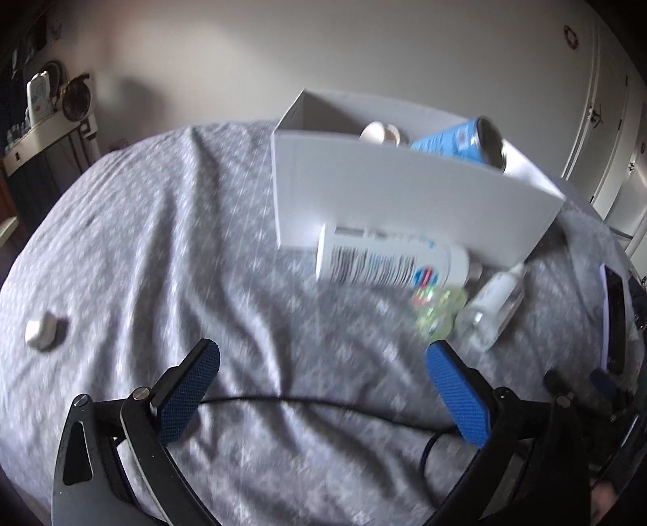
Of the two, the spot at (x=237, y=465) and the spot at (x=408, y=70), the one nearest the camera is the spot at (x=237, y=465).
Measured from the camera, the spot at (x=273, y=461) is 115 millimetres away.
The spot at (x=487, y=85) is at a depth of 797 millimetres.
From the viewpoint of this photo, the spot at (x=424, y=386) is 153 millimetres away.
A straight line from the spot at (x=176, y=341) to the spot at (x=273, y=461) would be 109 millimetres long.
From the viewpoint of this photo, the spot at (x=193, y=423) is 123 millimetres away.
